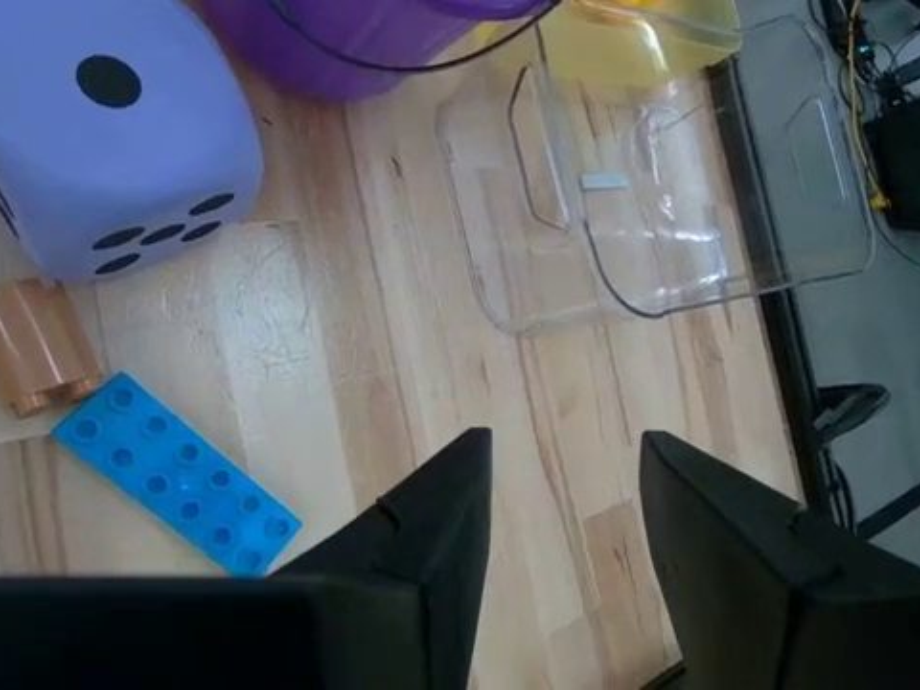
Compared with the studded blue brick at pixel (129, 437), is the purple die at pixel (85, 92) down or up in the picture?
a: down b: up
b

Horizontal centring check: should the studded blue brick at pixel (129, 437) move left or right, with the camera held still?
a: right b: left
a

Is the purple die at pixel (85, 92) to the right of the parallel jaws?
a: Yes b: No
b

